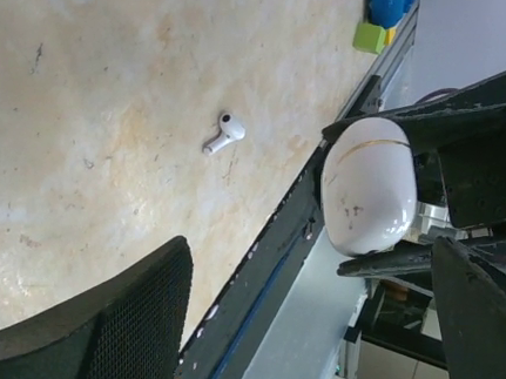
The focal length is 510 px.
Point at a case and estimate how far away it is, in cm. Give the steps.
Location: (370, 202)
Opposite edges: (359, 119), (376, 252)
Apparent span = √((376 − 359)² + (252 − 119)²) = 134 px
True span ≈ 4.4 cm
Depth = focal length × true span / apparent span = 510 × 4.4 / 134 = 16.7 cm
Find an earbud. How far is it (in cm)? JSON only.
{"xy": [224, 133], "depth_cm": 30.8}
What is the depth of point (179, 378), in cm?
34.7
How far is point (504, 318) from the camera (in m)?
0.09
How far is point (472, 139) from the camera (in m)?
0.23
